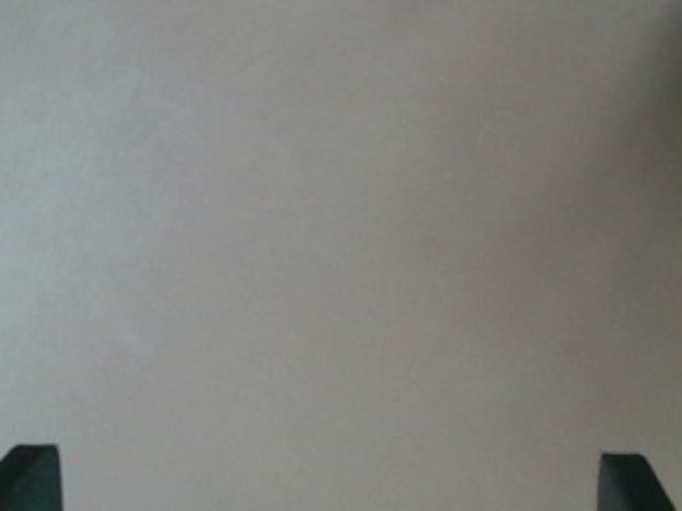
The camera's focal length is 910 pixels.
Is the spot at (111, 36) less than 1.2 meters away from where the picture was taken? yes
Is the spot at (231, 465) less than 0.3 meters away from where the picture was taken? no
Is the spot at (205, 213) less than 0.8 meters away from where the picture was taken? yes
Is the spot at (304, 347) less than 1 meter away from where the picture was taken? yes
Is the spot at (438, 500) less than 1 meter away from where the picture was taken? yes
